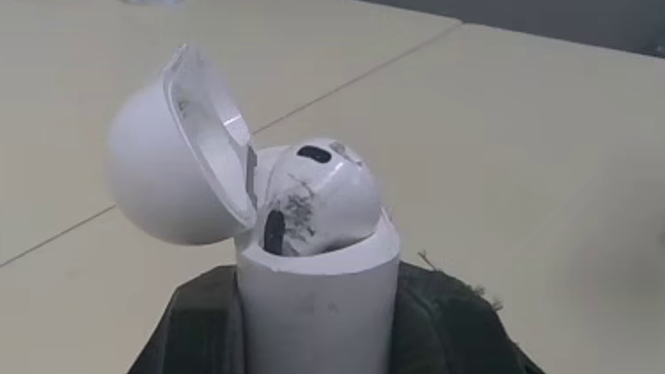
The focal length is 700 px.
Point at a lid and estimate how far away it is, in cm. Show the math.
Location: (179, 151)
Endpoints: (143, 88), (219, 240)
Apparent span = √((219 − 143)² + (240 − 88)²) = 170 px
Actual span ≈ 1.9 cm
Depth = focal length × actual span ÷ apparent span = 700 × 1.9 ÷ 170 = 7.8 cm
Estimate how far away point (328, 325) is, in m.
0.078
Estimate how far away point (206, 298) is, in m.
0.081
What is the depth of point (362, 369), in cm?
8.3
